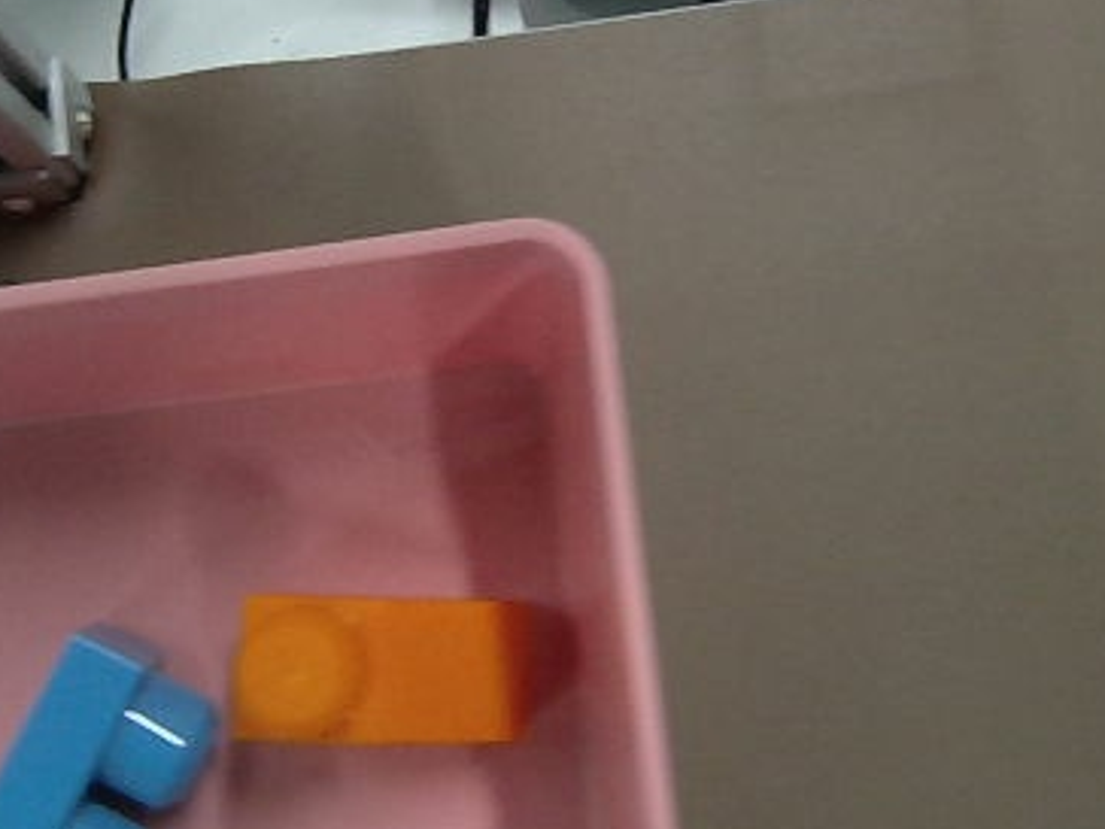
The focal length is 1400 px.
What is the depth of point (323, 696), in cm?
29.6
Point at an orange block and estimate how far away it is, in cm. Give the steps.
Pixel: (332, 666)
Edge pixels: (235, 669), (523, 669)
Span in the image = 523 − 235 = 288 px
Physical span ≈ 6.4 cm
Depth = focal length × physical span / span in the image = 1400 × 6.4 / 288 = 31.1 cm
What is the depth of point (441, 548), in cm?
34.7
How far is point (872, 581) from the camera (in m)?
0.342
